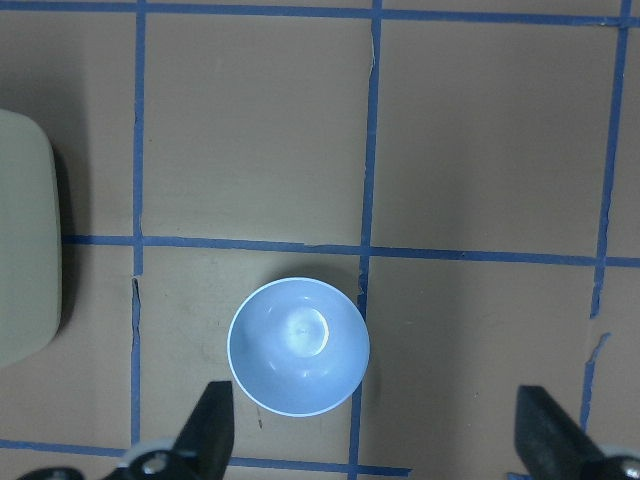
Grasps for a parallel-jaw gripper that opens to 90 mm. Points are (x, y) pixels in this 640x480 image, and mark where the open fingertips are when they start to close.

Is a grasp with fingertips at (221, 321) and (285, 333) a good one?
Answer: Yes

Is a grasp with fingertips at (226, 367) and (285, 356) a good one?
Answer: Yes

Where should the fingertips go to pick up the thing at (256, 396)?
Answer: [[322, 347], [374, 365]]

